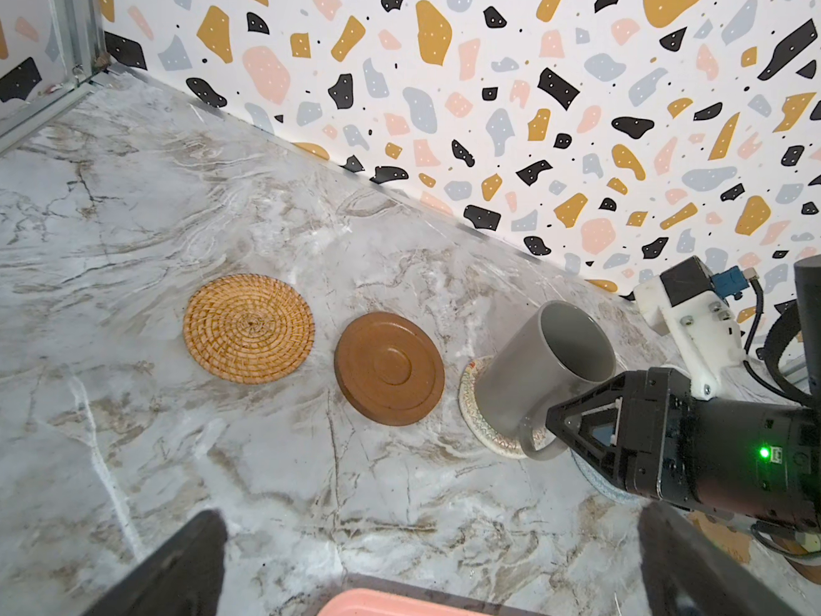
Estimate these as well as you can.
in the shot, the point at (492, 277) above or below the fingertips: Above.
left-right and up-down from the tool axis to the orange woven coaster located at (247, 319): 15.7cm left; 9.7cm down.
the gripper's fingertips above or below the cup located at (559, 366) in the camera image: Below.
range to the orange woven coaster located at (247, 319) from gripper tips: 32.3cm.
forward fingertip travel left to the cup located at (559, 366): 21.5cm.
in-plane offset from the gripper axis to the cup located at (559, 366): 10.8cm right; 11.1cm down.
